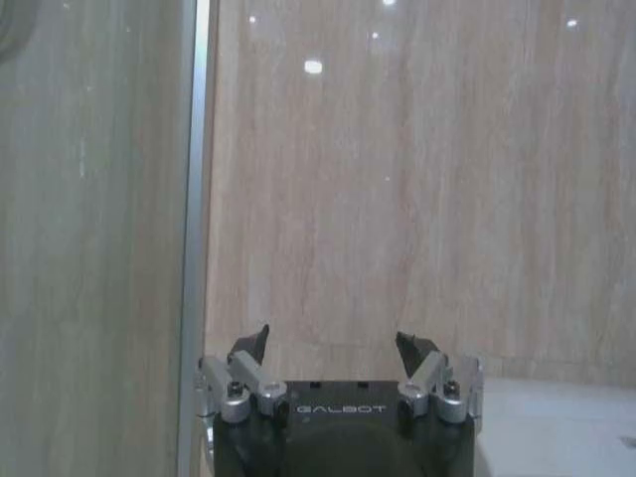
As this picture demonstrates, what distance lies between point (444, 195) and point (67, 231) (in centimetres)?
78.9

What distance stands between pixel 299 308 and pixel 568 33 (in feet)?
2.140

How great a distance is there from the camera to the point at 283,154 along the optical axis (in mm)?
617

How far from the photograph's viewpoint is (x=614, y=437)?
390 mm

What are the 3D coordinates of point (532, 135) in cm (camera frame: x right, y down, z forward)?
(41.3, -15.8, 61.7)

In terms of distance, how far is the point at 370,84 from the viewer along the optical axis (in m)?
0.614

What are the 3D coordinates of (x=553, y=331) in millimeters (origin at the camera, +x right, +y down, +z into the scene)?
(459, 127, 625)

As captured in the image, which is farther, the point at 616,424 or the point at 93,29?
the point at 93,29

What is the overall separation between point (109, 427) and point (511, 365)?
81.6cm

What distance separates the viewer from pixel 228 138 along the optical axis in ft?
2.029

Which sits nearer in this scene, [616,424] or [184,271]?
[616,424]

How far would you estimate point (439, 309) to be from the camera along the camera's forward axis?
62.3cm

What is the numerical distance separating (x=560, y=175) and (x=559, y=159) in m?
0.023

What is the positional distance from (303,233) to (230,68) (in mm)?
277

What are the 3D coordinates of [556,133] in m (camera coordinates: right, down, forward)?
(0.460, -0.161, 0.617)

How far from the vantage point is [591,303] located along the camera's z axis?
2.051 ft

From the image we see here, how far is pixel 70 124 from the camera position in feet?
2.258

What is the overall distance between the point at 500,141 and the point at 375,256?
0.295 metres

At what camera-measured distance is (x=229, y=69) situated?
2.029 ft

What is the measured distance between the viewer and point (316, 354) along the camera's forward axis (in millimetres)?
615
